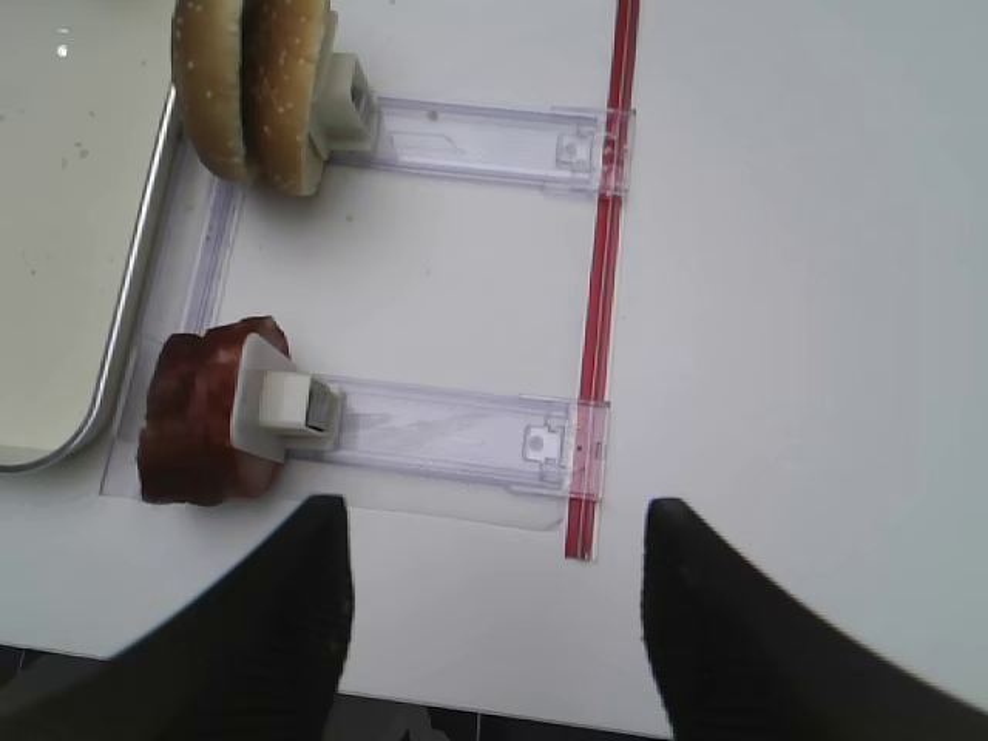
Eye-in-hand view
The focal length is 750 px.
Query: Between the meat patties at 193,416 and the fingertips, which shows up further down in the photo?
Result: In the photo, the fingertips appear further down.
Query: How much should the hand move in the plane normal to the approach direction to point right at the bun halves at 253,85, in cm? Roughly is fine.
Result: It's 8 cm left and 6 cm up.
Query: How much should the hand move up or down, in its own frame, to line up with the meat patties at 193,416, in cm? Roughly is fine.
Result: Move the gripper 4 cm down.
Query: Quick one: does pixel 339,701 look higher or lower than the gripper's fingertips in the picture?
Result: Pixel 339,701 is lower in the picture.
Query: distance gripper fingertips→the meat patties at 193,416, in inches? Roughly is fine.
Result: Around 6 in, I'd say.
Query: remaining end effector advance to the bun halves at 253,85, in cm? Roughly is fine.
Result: Around 18 cm forward.
